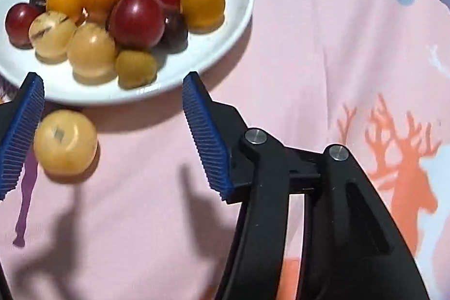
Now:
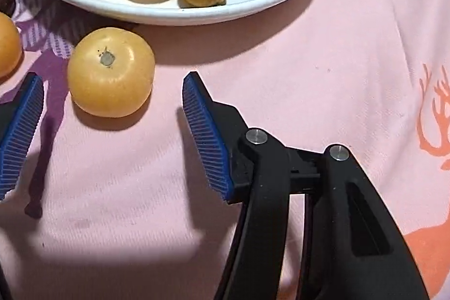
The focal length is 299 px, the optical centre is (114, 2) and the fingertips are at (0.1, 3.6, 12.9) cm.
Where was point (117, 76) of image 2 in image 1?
[66, 147]
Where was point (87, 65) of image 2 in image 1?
[46, 140]
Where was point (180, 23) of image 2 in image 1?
[116, 102]
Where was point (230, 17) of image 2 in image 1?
[157, 92]
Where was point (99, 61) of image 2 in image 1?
[53, 137]
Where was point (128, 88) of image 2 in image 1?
[75, 155]
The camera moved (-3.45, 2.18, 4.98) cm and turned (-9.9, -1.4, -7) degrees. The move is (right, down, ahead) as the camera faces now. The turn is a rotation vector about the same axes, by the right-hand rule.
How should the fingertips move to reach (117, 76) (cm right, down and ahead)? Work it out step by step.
Match in image 1: (66, 147)
Lens distortion: too large to triangulate
Depth by eye ≈ 12.5 cm
Right of the camera = (x - centre x) · depth / focal length = (117 - 114) · 12.5 / 299 = 0.1 cm
Down from the camera = (y - centre y) · depth / focal length = (76 - 2) · 12.5 / 299 = 3.1 cm
Offset = (right, down, depth) - fingertips = (0.1, 3.1, 12.5) - (0.1, 3.6, 12.9) = (0.0, -0.5, -0.4) cm
Would the fingertips close on that exact spot? yes
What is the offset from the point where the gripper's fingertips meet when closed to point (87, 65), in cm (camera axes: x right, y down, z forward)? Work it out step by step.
Match in image 1: (46, 140)
Lens distortion: too large to triangulate
Depth by eye ≈ 13.2 cm
Right of the camera = (x - centre x) · depth / focal length = (87 - 114) · 13.2 / 299 = -1.2 cm
Down from the camera = (y - centre y) · depth / focal length = (65 - 2) · 13.2 / 299 = 2.8 cm
Offset = (right, down, depth) - fingertips = (-1.2, 2.8, 13.2) - (0.1, 3.6, 12.9) = (-1.3, -0.8, 0.3) cm
Would the fingertips close on that exact spot? yes
